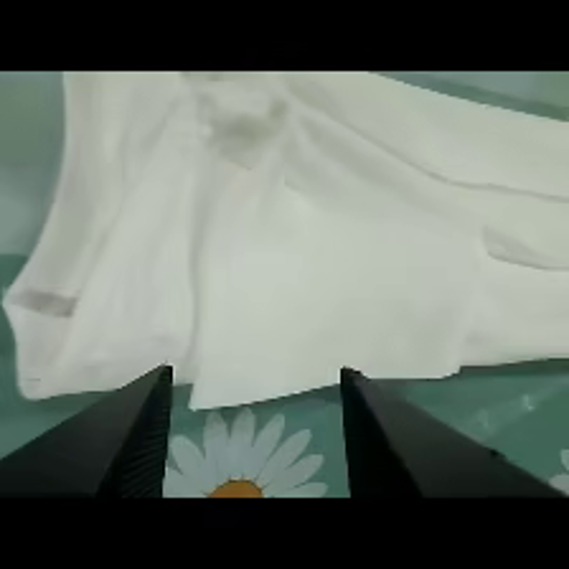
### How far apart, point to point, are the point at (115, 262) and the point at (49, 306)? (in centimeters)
3.7 cm

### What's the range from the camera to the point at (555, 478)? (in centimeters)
46.2 cm

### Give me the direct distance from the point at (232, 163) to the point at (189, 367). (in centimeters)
11.0 cm

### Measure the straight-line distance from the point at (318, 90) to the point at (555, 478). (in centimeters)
34.1 cm

